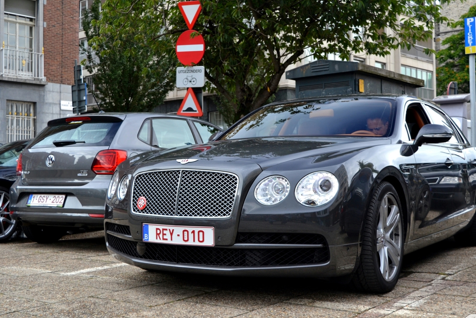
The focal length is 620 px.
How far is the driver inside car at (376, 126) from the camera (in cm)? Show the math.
Edges: (367, 125), (388, 125)
Physical span ≈ 17.5 cm
Apparent span = 388 − 367 = 21 px
Distance from the camera = focal length × physical span / apparent span = 620 × 17.5 / 21 = 516.7 cm
